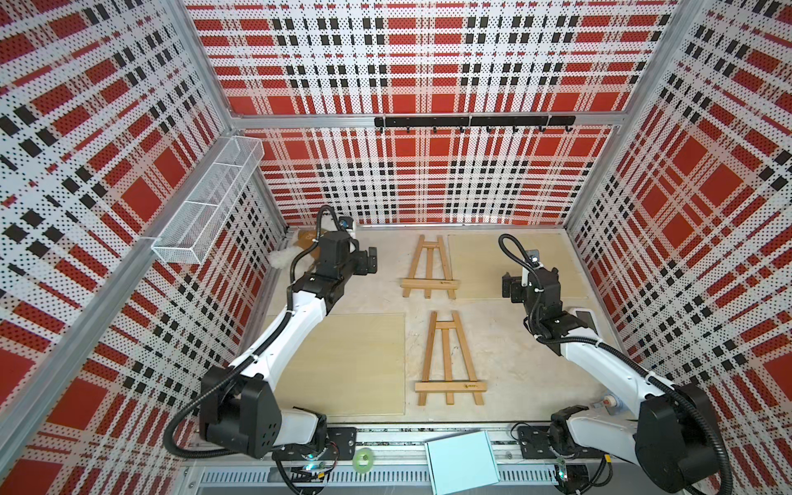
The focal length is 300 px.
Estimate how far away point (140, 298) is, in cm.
62.7
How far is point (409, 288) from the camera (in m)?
1.05
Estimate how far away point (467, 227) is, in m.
1.31
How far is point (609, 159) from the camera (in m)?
1.00
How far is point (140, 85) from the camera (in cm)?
63.3
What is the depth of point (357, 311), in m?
0.99
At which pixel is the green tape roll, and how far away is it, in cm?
(366, 451), 74.1 cm
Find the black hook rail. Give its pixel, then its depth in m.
(488, 121), 0.901 m
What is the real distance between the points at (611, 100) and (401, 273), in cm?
83.3
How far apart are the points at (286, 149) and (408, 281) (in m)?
0.60
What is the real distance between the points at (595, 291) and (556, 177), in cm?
44.0
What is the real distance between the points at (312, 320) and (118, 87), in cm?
59.3
